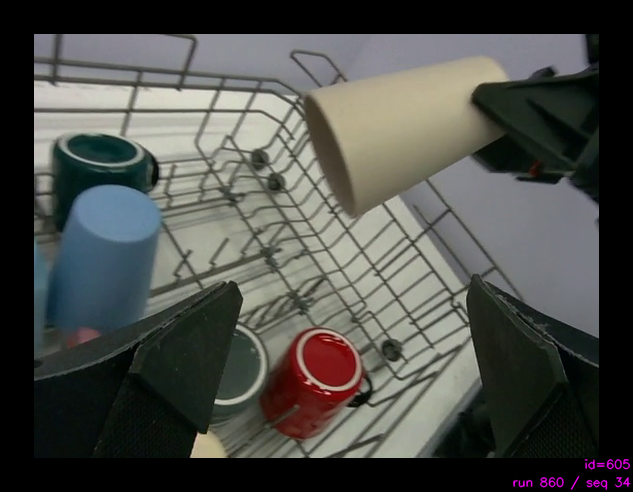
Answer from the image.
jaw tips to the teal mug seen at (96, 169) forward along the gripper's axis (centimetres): 21.4
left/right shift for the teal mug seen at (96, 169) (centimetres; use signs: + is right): -24.2
